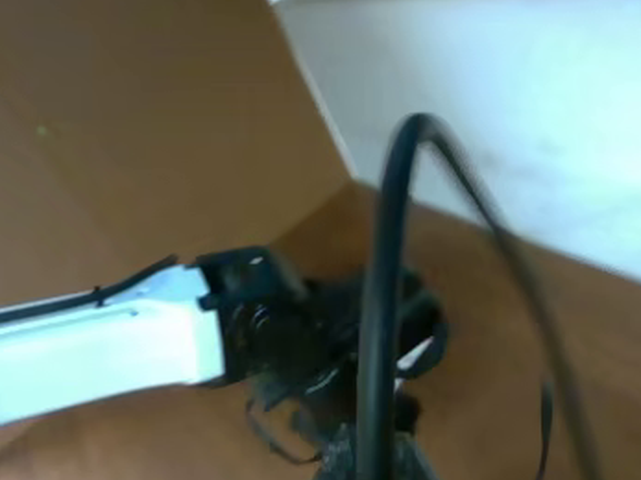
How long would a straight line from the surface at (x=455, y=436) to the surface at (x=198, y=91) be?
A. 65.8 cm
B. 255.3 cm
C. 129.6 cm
A. 65.8 cm

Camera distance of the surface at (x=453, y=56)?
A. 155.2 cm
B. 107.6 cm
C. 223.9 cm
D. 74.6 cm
D. 74.6 cm

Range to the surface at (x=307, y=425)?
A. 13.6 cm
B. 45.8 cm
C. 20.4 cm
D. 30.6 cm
B. 45.8 cm

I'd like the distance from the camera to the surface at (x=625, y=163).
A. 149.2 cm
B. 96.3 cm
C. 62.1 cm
C. 62.1 cm

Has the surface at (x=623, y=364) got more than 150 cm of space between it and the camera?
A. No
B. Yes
A. No

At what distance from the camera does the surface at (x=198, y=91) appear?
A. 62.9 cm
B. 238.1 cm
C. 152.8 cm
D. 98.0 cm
D. 98.0 cm

